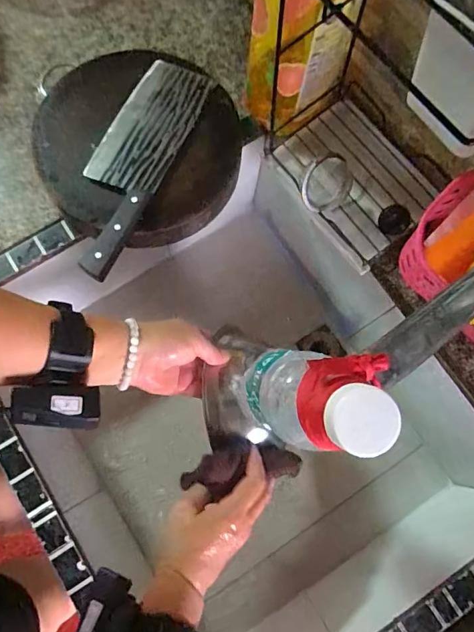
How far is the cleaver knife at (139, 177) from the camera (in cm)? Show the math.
Edge pixels: (194, 70), (80, 266)
True size across the view ≈ 27.2 cm
Size in pixels = √((194 − 80)² + (266 − 70)²) = 227 px
Focal length ≈ 430 px
Distance from the camera = focal length × true size ÷ size in pixels = 430 × 27.2 ÷ 227 = 51.5 cm
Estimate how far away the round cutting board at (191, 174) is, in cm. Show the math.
Edge pixels: (31, 143), (243, 143)
True size across the view ≈ 26.9 cm
Size in pixels = 243 − 31 = 212 px
Distance from the camera = focal length × true size ÷ size in pixels = 430 × 26.9 ÷ 212 = 54.6 cm
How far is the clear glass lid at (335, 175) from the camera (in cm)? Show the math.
Edge pixels: (327, 154), (326, 211)
True size across the view ≈ 6.7 cm
Size in pixels = √((327 − 326)² + (211 − 154)²) = 57 px
Distance from the camera = focal length × true size ÷ size in pixels = 430 × 6.7 ÷ 57 = 50.5 cm
